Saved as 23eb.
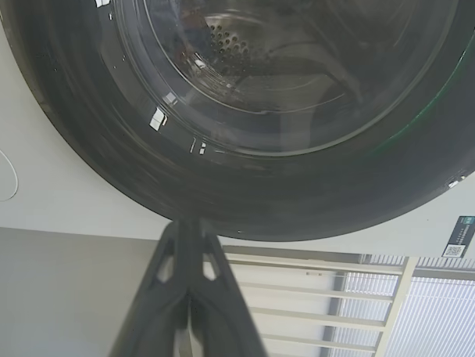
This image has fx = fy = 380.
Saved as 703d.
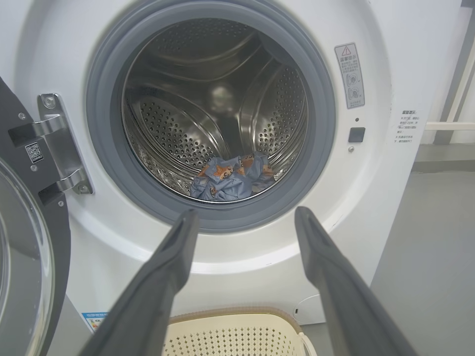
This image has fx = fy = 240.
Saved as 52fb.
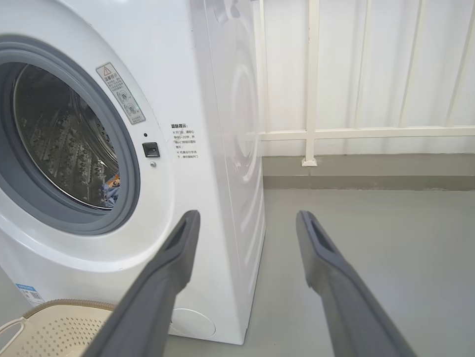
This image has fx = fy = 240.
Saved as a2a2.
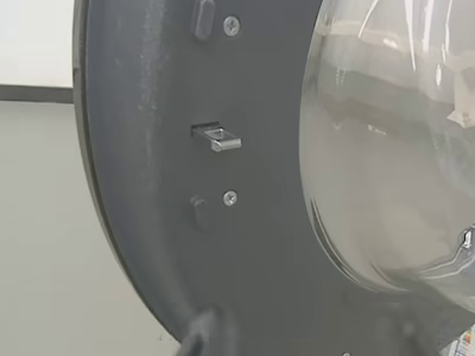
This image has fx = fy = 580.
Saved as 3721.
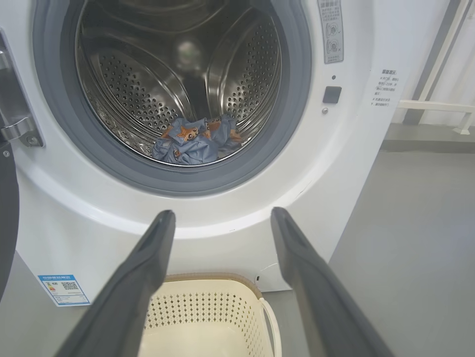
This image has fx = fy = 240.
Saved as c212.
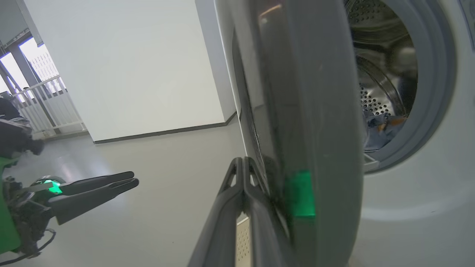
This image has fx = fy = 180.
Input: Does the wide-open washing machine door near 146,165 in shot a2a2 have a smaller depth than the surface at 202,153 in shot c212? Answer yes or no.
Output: Yes.
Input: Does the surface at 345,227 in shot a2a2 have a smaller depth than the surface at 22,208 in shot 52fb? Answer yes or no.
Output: Yes.
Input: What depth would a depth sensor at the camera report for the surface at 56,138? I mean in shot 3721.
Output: About 28.3 cm.
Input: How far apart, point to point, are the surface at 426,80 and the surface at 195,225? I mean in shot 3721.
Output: About 143.3 cm.
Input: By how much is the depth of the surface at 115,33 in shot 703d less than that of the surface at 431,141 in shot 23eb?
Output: 9.4 cm.
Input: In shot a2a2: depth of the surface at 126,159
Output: About 23.5 cm.
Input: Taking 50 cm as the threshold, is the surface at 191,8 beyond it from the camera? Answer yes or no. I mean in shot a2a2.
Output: No.
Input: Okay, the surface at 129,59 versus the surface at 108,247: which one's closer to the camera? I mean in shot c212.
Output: The surface at 108,247.
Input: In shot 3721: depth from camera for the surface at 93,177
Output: About 32.5 cm.
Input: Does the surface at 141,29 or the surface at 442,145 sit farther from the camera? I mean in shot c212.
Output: The surface at 141,29.
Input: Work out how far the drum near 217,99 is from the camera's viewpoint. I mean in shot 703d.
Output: About 57.6 cm.
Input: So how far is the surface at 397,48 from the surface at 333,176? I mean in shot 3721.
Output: About 17.7 cm.
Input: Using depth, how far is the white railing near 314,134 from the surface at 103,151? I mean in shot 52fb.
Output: About 84.5 cm.
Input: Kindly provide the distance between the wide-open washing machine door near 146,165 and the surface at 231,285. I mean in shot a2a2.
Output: About 7.4 cm.
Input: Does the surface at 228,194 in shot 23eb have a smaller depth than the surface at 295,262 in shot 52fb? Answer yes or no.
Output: Yes.
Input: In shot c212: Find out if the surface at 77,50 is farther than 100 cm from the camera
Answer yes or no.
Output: Yes.
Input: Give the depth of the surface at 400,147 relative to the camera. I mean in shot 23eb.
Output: About 34.8 cm.
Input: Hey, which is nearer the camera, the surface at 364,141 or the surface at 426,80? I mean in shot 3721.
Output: The surface at 364,141.
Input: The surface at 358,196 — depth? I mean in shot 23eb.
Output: About 37.2 cm.
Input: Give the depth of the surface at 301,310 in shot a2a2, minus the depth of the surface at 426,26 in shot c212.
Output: 13.4 cm.
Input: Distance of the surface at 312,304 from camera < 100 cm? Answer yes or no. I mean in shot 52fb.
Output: Yes.
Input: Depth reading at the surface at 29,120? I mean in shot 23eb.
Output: About 38.1 cm.
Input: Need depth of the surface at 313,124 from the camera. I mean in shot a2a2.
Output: About 26.6 cm.
